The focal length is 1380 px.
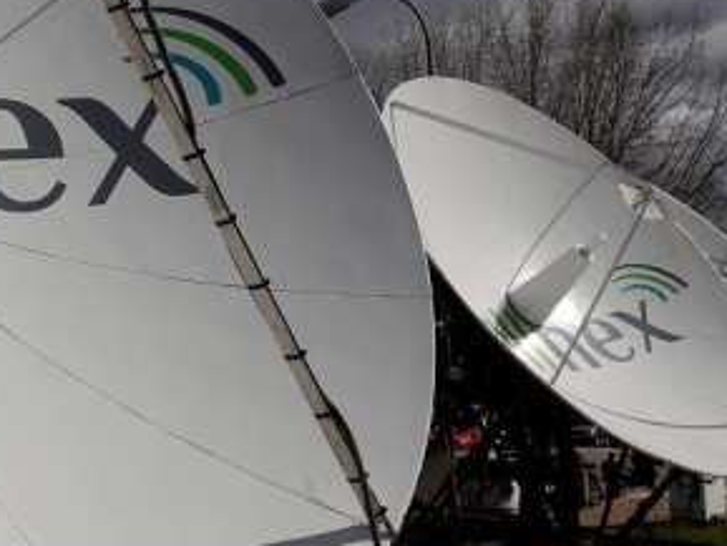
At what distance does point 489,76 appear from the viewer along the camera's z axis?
30.0 m

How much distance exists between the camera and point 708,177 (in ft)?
97.6

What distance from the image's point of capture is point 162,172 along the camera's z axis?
18.6ft

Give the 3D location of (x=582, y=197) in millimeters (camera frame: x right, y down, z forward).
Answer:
(1864, -670, 12463)

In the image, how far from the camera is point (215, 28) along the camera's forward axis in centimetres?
595

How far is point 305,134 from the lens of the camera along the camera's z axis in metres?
5.95

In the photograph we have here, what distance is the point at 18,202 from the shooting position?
17.3 feet

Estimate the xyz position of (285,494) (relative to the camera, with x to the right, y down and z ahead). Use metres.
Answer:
(-0.28, 0.78, 4.98)

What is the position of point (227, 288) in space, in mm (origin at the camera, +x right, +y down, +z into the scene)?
(-538, 61, 5485)

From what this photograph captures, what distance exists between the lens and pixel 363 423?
17.4 feet

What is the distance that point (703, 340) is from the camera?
12.4 meters

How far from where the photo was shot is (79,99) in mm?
5618

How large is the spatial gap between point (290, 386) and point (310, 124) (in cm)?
127

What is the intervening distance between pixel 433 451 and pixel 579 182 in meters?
3.18

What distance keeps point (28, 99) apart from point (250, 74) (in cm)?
101

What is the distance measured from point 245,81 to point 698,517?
18301 mm

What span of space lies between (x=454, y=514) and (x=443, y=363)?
1.48 meters

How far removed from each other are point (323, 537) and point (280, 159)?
5.66ft
